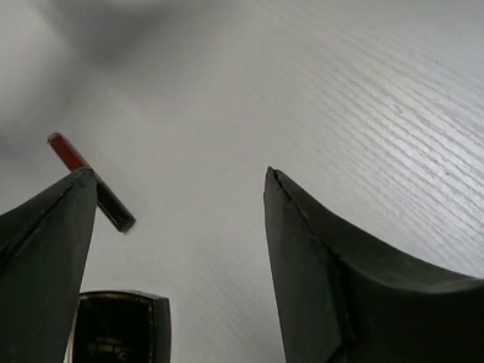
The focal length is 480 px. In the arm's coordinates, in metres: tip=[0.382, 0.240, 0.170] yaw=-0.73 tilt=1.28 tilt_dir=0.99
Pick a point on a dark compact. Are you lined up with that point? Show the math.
Dark compact: pixel (119, 341)
Going straight down, the gripper lands at: (307, 238)
Gap right in the picture ≈ -0.117 m
Gap up in the picture ≈ -0.058 m
Picture right, in the arm's axes = (cos(yaw), sin(yaw)) = (cos(-0.73), sin(-0.73)) = (0.745, -0.667)
Picture up, in the arm's axes = (-sin(yaw), cos(yaw)) = (0.667, 0.745)
Move = gap right × picture right + gap up × picture up = -0.117 × (0.745, -0.667) + (-0.058) × (0.667, 0.745) = (-0.126, 0.035) m
New position = tip + move = (0.382, 0.240) + (-0.126, 0.035) = (0.256, 0.275) m
Distance to move = √((-0.126)² + 0.035²) = 0.131 m
Lined up (within 0.02 m)? 0.131 ≥ 0.02, so no
